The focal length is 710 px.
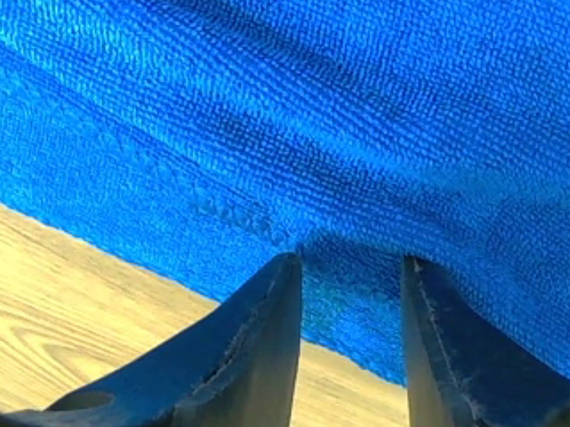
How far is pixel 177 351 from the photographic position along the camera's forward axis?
9.6 centimetres

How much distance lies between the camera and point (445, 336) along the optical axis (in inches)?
3.73

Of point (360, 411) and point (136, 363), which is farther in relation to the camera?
point (360, 411)

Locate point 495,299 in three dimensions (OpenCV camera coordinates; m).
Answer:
(0.043, 0.018, 0.142)

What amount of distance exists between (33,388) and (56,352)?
0.027 m

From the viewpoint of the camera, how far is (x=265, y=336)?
10.2 centimetres

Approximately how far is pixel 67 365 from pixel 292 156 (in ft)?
0.413

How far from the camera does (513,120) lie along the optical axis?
11.6 cm

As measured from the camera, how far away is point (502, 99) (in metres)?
0.116

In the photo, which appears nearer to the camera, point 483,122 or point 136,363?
point 136,363

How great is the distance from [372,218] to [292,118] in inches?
1.07

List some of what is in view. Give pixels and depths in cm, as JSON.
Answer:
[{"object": "blue towel", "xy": [515, 9], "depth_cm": 10.7}]

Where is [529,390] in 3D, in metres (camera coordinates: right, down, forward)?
(0.026, 0.019, 0.075)

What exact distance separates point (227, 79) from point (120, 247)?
73mm

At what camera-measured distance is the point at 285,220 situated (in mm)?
153

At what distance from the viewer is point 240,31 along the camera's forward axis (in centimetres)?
12.6

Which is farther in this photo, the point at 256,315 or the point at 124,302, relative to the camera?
the point at 124,302

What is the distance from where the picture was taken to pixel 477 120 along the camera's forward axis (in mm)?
118
